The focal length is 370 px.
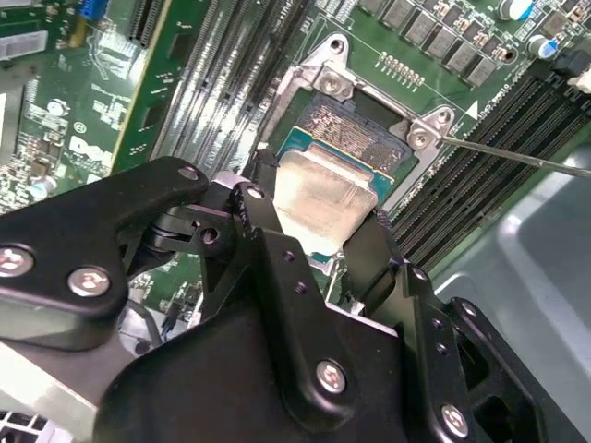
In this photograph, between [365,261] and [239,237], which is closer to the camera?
[239,237]

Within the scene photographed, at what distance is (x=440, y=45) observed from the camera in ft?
0.451

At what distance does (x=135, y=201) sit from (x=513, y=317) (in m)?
0.162

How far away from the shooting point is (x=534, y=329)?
15.1 cm

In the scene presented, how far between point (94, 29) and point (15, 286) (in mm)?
130

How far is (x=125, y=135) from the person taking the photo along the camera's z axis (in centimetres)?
13.4

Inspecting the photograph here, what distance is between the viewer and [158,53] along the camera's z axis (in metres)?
0.121

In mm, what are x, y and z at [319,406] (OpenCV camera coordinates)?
(4, 29, 57)

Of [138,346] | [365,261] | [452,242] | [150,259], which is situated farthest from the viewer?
[138,346]

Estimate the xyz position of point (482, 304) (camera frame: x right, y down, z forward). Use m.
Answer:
(0.093, 0.041, 0.179)

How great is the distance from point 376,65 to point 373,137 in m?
0.029

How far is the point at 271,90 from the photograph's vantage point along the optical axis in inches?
6.07

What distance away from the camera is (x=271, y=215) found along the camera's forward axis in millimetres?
105

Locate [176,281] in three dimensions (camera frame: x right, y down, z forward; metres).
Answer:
(-0.071, 0.037, 0.221)

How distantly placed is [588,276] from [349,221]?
0.318 ft

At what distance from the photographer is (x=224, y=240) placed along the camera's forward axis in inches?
4.16

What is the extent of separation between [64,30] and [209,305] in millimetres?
110

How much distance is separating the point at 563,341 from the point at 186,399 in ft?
0.486

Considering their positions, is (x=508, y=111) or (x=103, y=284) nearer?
(x=103, y=284)

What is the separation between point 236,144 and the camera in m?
0.168

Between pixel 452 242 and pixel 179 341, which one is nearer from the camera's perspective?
pixel 179 341

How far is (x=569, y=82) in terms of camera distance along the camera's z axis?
13.8 cm

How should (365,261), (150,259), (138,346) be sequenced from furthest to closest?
(138,346), (365,261), (150,259)
